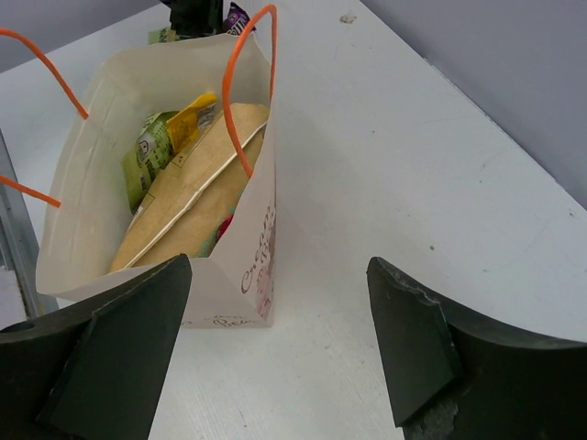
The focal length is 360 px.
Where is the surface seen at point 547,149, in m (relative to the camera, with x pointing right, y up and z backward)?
(0.377, 0.113, -0.529)

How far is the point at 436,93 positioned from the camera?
601 millimetres

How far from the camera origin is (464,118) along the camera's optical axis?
57.8 cm

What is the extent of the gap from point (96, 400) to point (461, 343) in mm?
78

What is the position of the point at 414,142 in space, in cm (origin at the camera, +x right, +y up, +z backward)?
(18.9, 13.1, -56.5)

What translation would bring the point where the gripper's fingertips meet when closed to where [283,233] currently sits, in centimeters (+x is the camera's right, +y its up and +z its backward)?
(-0.8, 0.5, -36.5)

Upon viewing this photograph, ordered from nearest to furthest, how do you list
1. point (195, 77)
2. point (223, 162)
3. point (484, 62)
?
point (223, 162)
point (195, 77)
point (484, 62)

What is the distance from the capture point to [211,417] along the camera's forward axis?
1.397 feet

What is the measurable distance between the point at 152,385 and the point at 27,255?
549 millimetres

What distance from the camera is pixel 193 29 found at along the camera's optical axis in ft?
1.833

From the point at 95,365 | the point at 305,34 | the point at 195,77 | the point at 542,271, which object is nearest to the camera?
the point at 95,365

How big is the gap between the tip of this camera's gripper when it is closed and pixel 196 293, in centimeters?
16.5

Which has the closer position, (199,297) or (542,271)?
(199,297)

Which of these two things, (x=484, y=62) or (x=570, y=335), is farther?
(x=484, y=62)

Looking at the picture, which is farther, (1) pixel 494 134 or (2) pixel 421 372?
(1) pixel 494 134

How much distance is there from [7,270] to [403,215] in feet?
1.900

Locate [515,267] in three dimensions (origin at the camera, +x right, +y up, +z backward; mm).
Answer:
(296, -56, -477)

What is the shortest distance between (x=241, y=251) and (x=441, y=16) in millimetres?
545

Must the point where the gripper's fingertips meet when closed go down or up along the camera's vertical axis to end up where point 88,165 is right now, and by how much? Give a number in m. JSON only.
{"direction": "up", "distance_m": 0.064}

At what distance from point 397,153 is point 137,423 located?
1.737ft

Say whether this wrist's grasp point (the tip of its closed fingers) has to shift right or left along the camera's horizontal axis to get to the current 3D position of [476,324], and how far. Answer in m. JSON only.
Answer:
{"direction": "right", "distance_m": 0.049}

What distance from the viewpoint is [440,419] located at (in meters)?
0.082

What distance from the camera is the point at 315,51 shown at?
654mm

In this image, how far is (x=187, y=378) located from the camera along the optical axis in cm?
44.5

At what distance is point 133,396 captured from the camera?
0.316 ft

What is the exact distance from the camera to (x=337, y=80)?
624mm

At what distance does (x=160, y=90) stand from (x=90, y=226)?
0.475 feet
